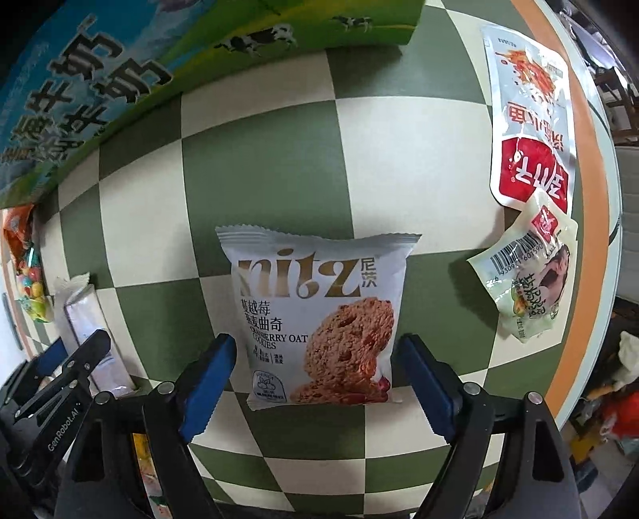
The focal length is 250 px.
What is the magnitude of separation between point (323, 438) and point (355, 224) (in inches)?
5.46

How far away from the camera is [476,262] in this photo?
9.6cm

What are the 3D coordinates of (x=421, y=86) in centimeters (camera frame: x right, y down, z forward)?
(4.7, -8.4, 8.1)

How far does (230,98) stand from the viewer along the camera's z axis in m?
0.09

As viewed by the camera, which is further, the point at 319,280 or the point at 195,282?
the point at 195,282

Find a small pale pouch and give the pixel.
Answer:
(526, 280)

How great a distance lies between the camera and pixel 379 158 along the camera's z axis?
0.09m

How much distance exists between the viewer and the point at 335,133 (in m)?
0.09

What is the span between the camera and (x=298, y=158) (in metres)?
0.10

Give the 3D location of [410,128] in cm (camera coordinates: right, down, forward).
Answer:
(4.0, -6.1, 8.8)

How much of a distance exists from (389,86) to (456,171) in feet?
0.16

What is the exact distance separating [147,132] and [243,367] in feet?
0.48

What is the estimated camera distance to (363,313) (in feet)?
0.30

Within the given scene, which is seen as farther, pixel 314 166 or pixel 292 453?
pixel 292 453

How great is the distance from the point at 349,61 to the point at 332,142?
4.4cm

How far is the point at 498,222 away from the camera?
9.3 centimetres

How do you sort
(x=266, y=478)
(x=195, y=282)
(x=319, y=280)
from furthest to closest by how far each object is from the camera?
1. (x=266, y=478)
2. (x=195, y=282)
3. (x=319, y=280)

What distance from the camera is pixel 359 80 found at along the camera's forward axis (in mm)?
83

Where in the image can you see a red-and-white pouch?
(530, 131)
